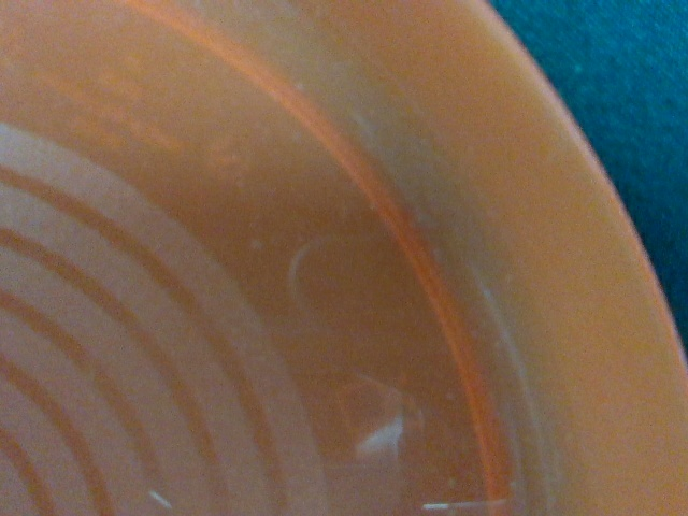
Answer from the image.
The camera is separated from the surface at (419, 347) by 3.2 in.
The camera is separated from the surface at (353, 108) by 3.2 in.
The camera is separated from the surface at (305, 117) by 3.2 in.
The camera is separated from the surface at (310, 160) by 3.2 in.
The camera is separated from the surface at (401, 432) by 3.2 in.
